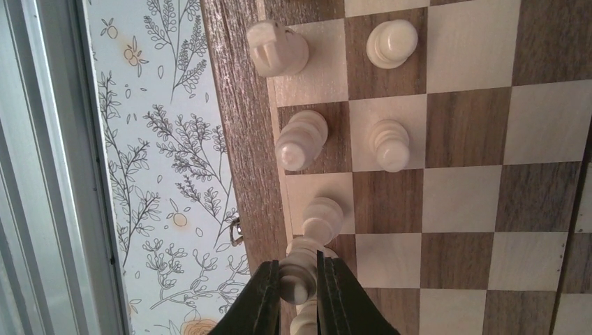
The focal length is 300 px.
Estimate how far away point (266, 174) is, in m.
0.14
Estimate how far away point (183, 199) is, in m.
0.18
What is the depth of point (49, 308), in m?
0.22
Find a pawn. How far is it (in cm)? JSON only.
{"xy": [391, 43], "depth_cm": 8.9}
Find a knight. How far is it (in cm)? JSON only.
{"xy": [277, 47], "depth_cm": 8.4}
